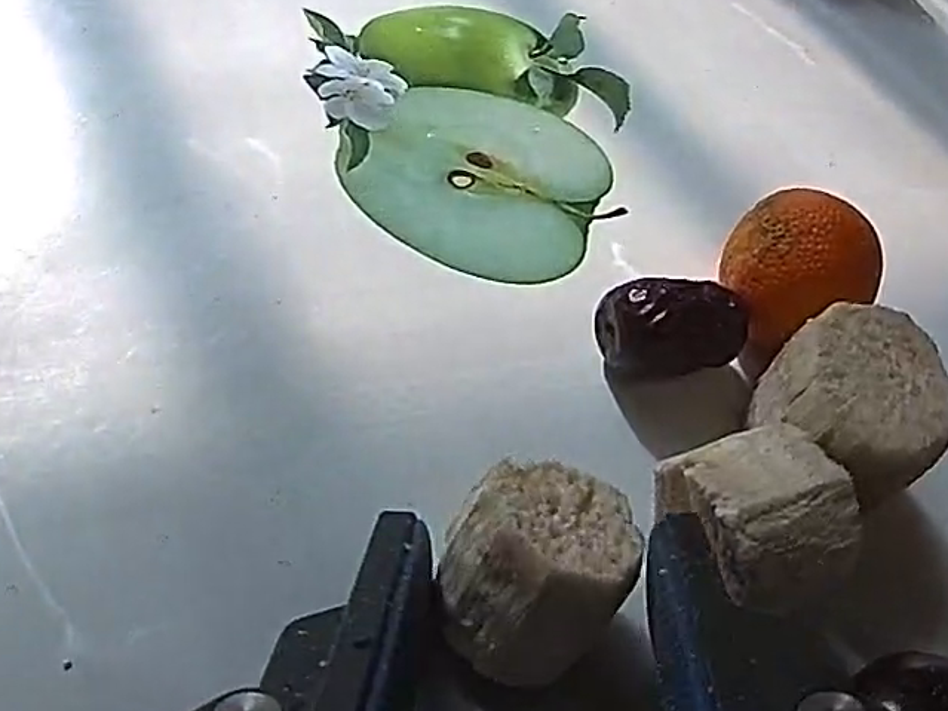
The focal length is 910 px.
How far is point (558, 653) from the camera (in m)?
0.113
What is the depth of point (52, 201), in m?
0.150
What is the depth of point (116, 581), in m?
0.113
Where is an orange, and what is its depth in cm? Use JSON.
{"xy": [804, 248], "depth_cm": 15.8}
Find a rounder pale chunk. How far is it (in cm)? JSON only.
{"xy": [861, 382], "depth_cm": 13.7}
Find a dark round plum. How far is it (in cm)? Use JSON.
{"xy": [656, 328], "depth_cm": 15.2}
